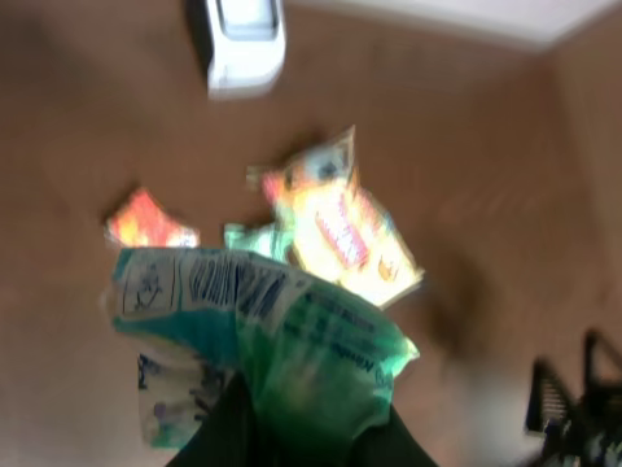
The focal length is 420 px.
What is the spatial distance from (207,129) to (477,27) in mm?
601

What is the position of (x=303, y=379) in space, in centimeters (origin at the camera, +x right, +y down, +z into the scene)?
(-0.1, 2.4, 7.0)

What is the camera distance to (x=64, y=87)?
400mm

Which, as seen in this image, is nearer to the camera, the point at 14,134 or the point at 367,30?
the point at 14,134

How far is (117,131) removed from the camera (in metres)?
0.420

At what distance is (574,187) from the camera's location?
0.934 metres

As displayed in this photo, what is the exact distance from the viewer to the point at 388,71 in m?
0.672

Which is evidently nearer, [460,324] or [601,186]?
[460,324]

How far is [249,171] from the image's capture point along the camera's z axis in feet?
1.626

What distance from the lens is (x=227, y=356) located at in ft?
0.288

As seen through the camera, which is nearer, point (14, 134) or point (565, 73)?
point (14, 134)

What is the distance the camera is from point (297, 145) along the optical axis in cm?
54.3

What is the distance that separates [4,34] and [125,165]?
0.524 feet

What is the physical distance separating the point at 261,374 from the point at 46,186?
1.271ft

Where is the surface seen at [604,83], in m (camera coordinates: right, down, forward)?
(0.595, -0.304, 0.874)

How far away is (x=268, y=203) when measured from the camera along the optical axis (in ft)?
1.643

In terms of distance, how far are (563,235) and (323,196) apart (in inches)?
24.88

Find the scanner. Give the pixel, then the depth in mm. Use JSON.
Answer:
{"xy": [239, 38], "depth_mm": 447}
